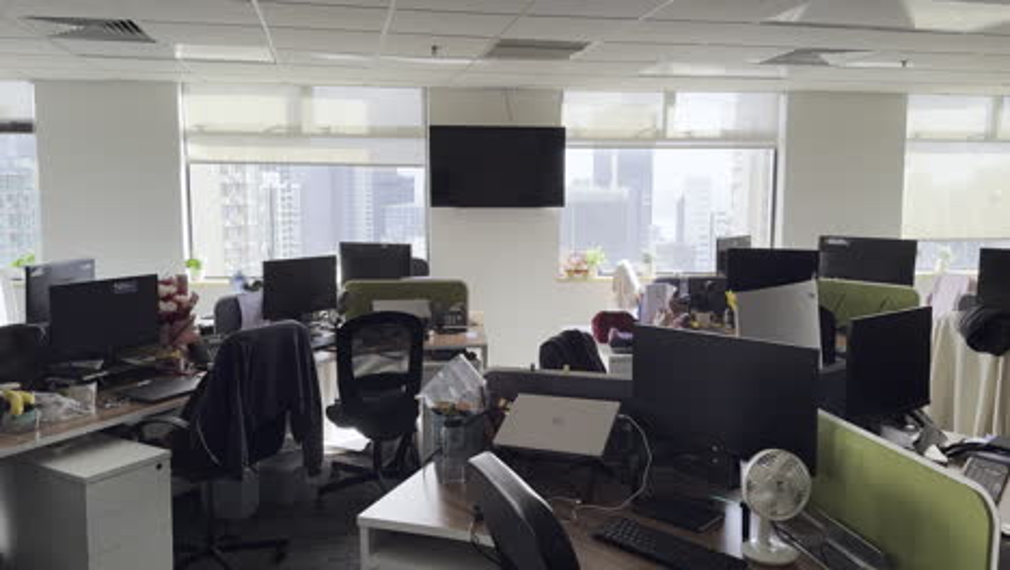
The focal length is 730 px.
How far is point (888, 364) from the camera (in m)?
2.344
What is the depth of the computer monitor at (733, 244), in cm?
533.6
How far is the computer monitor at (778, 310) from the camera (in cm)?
276.2
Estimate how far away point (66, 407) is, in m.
2.922
